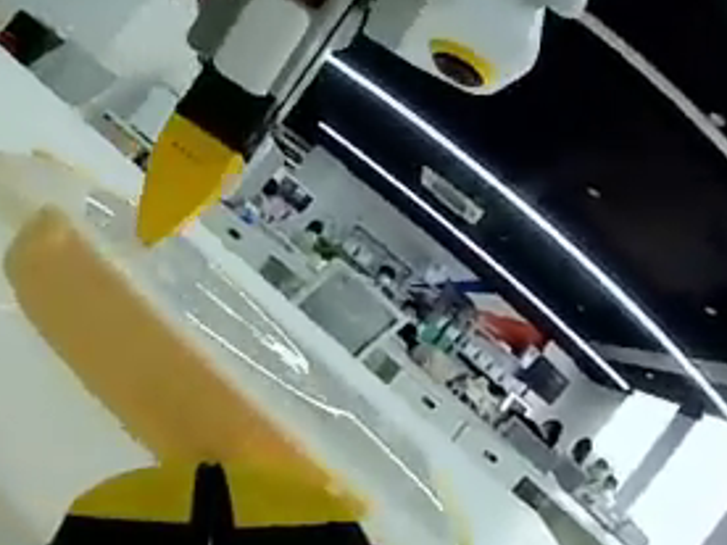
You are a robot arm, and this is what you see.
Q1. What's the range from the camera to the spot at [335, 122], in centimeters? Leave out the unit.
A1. 509.4

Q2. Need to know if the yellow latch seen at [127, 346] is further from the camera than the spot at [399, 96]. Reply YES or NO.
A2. NO.

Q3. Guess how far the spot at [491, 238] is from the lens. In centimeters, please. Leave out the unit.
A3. 523.7

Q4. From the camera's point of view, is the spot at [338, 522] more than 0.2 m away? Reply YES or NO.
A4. NO.

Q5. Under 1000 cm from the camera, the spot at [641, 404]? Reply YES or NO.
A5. YES.

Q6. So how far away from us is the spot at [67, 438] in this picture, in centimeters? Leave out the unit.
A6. 19.5

